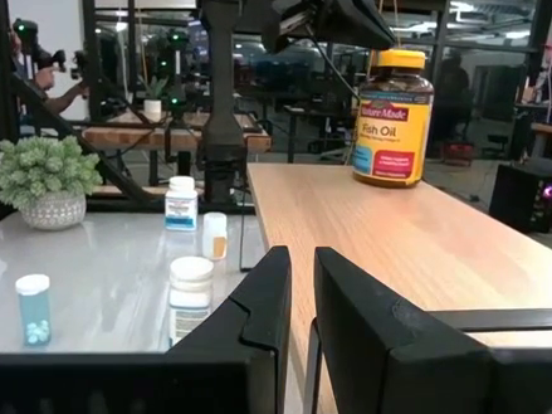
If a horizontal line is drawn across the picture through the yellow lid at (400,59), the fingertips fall below it.
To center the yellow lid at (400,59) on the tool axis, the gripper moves 4.7 in to the right and 1.7 in up.
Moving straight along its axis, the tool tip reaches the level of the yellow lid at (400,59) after 13.9 in.
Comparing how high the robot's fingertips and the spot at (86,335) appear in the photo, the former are higher.
